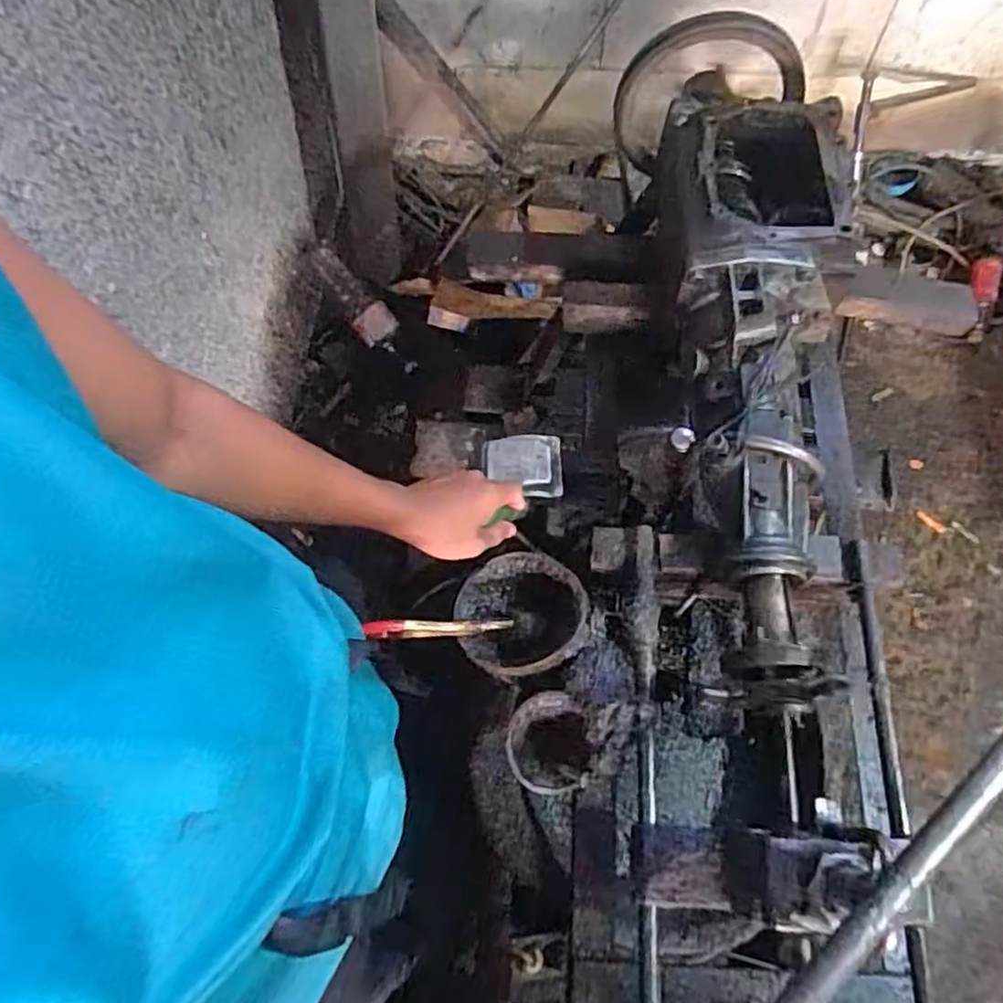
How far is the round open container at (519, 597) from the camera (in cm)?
69.7
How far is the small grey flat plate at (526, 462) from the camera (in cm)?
78.8
